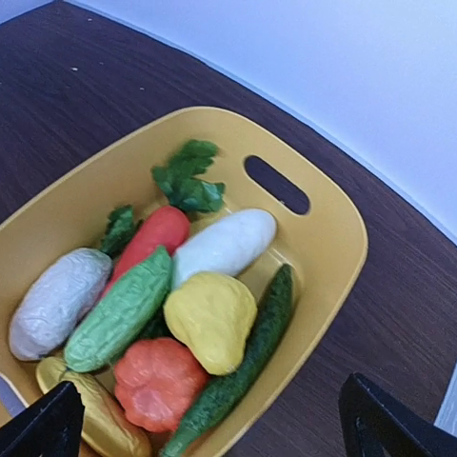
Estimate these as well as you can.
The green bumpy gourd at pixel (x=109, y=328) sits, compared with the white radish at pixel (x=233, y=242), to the left in the photo.
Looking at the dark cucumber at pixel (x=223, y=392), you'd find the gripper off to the left in this shot.
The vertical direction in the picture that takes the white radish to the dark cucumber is down.
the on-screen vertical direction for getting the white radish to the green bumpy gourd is down
